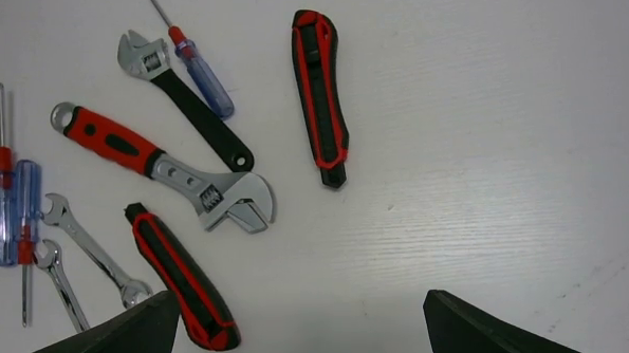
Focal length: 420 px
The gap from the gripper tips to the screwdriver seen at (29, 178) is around 38.4 cm.
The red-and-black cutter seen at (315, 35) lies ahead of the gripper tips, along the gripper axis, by 27.6 cm.
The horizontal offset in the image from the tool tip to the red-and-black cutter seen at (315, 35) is 1.3 cm right.
